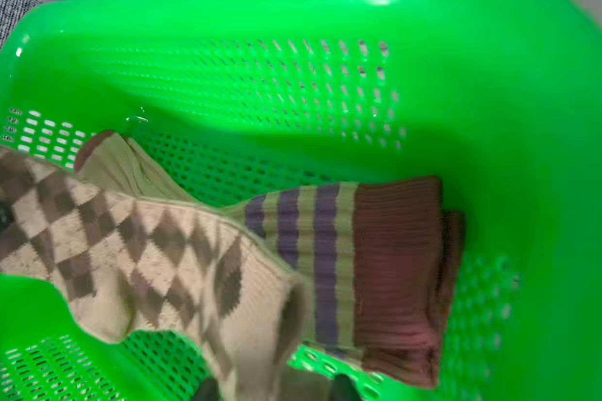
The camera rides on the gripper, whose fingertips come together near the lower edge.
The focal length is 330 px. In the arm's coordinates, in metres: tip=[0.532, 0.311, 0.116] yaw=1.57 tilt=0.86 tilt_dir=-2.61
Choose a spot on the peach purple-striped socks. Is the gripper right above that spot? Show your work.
Peach purple-striped socks: pixel (390, 273)
Spot straight below the gripper: (354, 362)
Error right in the picture ≈ 0.022 m
Error up in the picture ≈ 0.037 m
Picture right, in the arm's axes = (cos(yaw), sin(yaw)) = (cos(1.57), sin(1.57)) = (0.001, 1.000)
Picture up, in the arm's axes = (-sin(yaw), cos(yaw)) = (-1.000, 0.001)
Move = error right · picture right + error up · picture up = 0.022 · (0.001, 1.000) + 0.037 · (-1.000, 0.001) = (-0.037, 0.022) m
Goal = tip + move = (0.532, 0.311) + (-0.037, 0.022) = (0.495, 0.333) m
Distance to move = √((-0.037)² + 0.022²) = 0.043 m
Lined up (within 0.02 m)? 0.043 ≥ 0.02, so no
